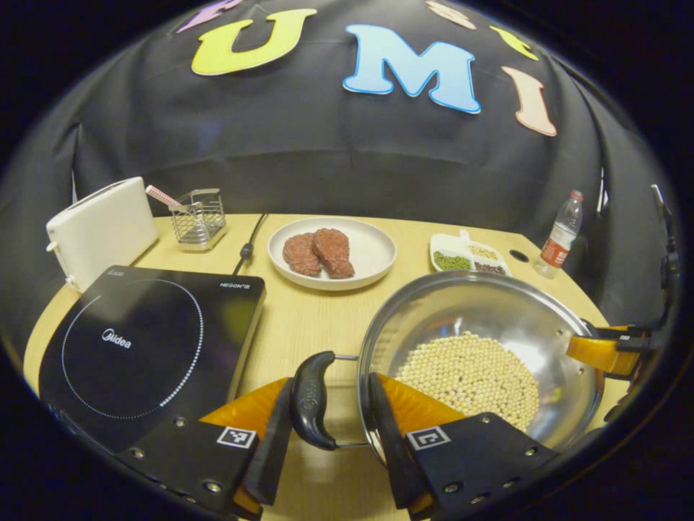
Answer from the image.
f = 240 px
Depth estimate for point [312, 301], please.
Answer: 31.2 cm
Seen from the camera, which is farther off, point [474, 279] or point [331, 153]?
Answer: point [331, 153]
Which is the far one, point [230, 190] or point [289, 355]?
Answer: point [230, 190]
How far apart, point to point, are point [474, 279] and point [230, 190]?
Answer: 59.8 cm
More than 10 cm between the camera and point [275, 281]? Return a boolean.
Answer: true
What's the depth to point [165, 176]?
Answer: 47.0 cm
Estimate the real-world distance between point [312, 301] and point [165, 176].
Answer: 60.2 cm
